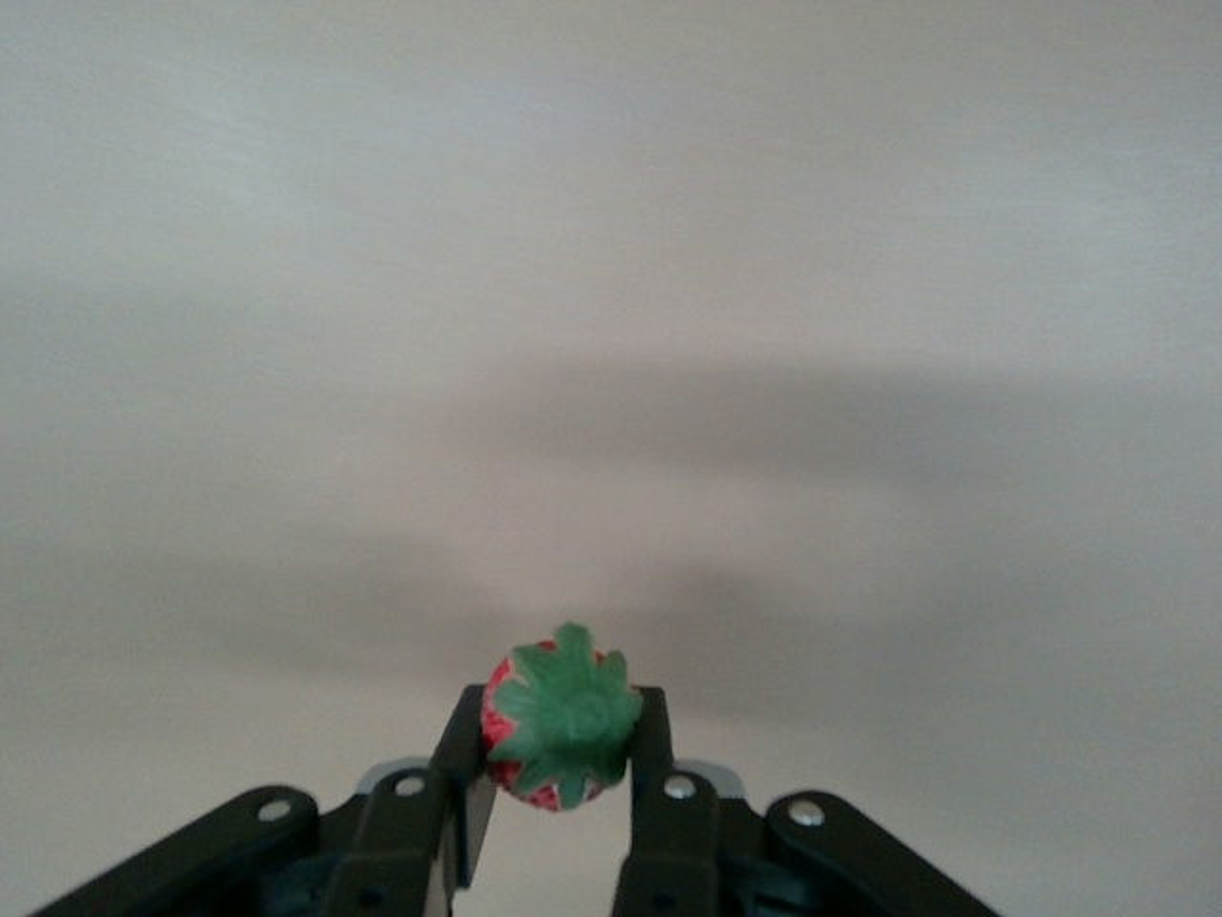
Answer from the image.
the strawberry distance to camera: 13.3 cm.
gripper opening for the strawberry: 3.0 cm.
